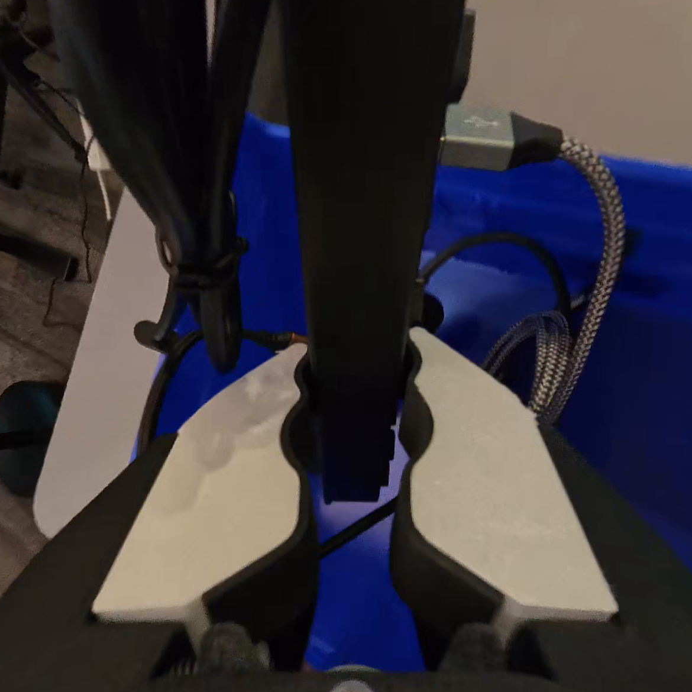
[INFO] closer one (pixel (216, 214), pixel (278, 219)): Pixel (216, 214).
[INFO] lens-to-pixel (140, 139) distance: 6.2 centimetres.
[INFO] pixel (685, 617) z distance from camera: 5.8 centimetres.
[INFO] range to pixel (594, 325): 14.6 centimetres.
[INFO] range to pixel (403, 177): 7.3 centimetres.
